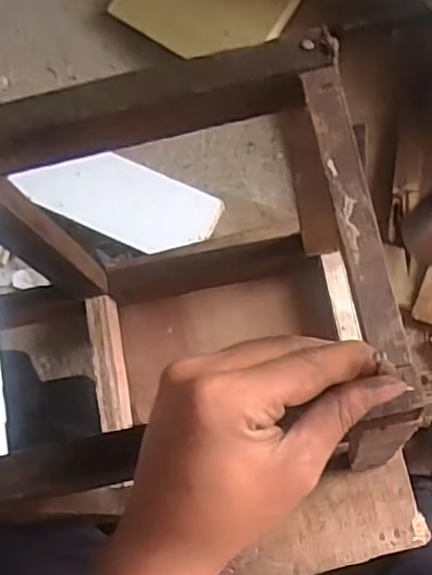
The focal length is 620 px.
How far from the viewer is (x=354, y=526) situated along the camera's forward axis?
0.498 m

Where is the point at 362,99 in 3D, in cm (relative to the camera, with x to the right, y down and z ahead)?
(19.4, -23.3, 85.6)

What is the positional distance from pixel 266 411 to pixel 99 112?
21.7 cm

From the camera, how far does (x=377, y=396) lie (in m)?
0.259

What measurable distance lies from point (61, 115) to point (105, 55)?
25.67 inches

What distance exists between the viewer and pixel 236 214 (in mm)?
861

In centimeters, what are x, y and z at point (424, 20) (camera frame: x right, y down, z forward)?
(25.3, -30.8, 79.9)

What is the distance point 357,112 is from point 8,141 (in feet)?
1.900

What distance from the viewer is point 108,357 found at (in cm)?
57.0

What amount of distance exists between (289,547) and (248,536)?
291 mm

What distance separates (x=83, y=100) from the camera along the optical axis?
1.246 feet

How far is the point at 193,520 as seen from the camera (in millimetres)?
236

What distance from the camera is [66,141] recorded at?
393 millimetres

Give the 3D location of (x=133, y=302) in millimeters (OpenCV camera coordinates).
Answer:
(-72, 19, 605)

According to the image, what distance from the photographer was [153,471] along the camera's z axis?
24.8 centimetres

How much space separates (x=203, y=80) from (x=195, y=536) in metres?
0.246

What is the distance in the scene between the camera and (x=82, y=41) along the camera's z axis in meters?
1.002
